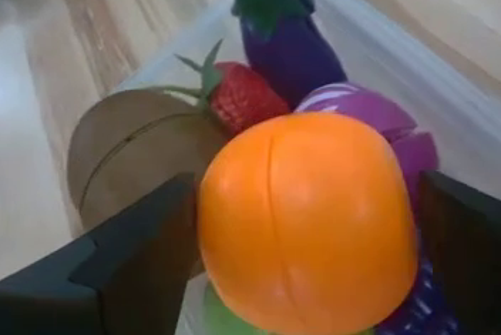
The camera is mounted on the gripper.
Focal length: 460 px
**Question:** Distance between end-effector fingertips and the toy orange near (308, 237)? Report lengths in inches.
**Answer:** 0.8

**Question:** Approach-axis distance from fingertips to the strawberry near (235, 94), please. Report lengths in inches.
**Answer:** 2.1

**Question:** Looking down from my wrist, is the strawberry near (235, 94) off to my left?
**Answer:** yes

